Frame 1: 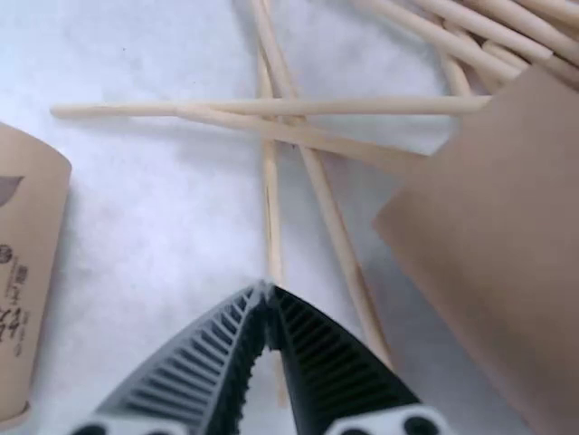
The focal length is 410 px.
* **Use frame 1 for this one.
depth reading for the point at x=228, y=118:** 5.5 inches
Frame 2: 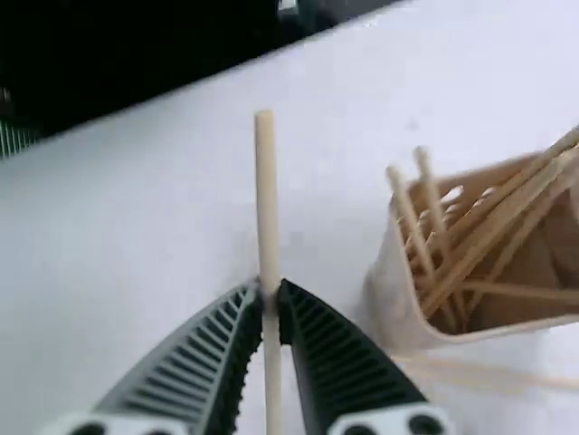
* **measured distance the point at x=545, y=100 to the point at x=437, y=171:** 4.2 inches
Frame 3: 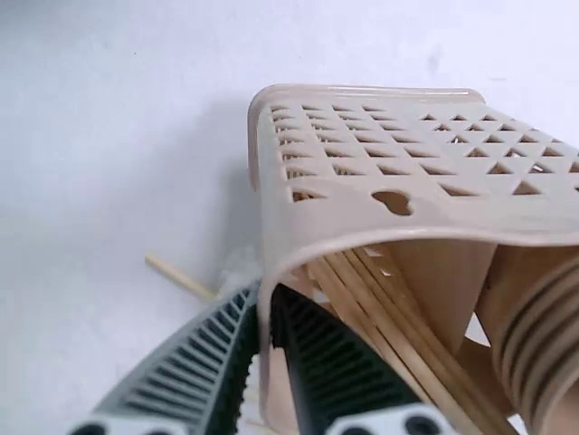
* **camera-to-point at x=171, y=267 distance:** 9.9 inches
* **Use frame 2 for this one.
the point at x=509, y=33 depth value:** 14.2 inches
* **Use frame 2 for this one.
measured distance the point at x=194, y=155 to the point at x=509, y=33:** 11.7 inches
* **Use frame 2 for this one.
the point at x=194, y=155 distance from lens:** 14.4 inches
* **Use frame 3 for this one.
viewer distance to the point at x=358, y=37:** 10.4 inches
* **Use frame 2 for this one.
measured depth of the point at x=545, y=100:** 13.4 inches
